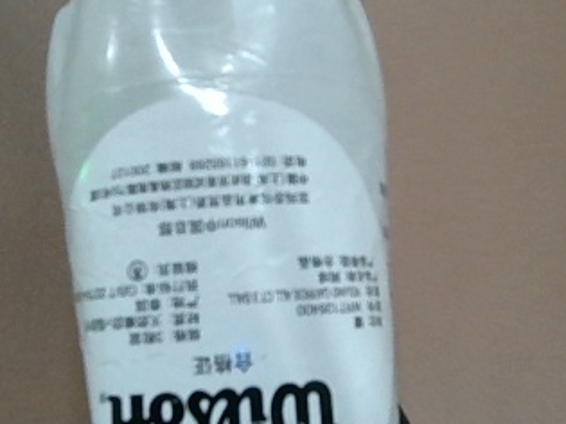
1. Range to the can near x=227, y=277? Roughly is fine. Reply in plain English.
The distance from the camera to the can near x=227, y=277 is 12 centimetres.
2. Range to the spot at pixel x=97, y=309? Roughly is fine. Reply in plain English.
The distance from the camera to the spot at pixel x=97, y=309 is 12 centimetres.
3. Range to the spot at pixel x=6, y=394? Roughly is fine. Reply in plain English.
The distance from the camera to the spot at pixel x=6, y=394 is 20 centimetres.
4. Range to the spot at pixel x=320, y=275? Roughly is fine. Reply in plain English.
The distance from the camera to the spot at pixel x=320, y=275 is 12 centimetres.
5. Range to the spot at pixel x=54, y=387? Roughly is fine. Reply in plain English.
The distance from the camera to the spot at pixel x=54, y=387 is 20 centimetres.
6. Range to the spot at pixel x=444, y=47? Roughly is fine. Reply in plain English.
The distance from the camera to the spot at pixel x=444, y=47 is 22 centimetres.
